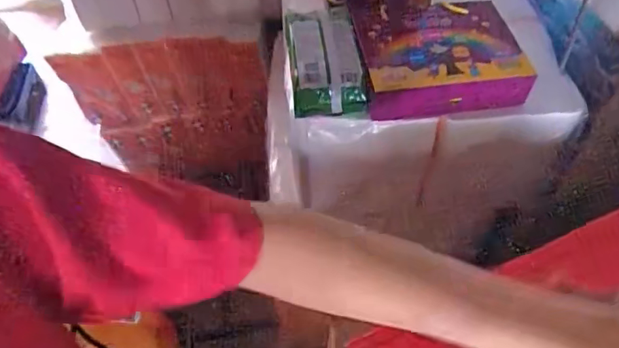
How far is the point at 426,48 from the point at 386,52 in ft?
0.210

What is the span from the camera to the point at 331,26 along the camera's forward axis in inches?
30.89

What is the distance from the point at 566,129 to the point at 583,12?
0.191m

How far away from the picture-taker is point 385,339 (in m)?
0.935

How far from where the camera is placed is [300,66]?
0.751 meters

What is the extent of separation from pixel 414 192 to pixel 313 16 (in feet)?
1.184

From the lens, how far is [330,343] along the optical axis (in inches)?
37.43

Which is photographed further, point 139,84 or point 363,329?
point 139,84

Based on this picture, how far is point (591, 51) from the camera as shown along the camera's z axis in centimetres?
79.8

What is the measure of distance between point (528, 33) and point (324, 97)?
41.2cm

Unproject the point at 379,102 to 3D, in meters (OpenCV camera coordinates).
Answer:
(0.107, -0.109, 0.738)

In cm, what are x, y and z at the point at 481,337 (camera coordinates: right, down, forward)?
(10.0, 9.3, 29.1)

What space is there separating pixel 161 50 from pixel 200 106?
0.198m

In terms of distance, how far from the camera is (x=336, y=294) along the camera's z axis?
32.8 cm

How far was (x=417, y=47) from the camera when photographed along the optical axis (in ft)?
2.491

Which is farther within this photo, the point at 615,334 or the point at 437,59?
the point at 437,59

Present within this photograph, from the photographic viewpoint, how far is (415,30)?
79.6 cm

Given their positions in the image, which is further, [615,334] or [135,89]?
[135,89]

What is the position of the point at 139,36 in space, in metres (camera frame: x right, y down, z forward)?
(-0.507, -0.415, 1.490)

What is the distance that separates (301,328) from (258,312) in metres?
0.087

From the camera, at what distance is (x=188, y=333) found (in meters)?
0.941

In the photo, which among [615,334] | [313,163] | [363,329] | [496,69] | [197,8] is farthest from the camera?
[197,8]

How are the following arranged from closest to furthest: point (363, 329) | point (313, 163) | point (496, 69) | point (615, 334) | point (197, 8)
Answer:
point (615, 334)
point (496, 69)
point (313, 163)
point (363, 329)
point (197, 8)
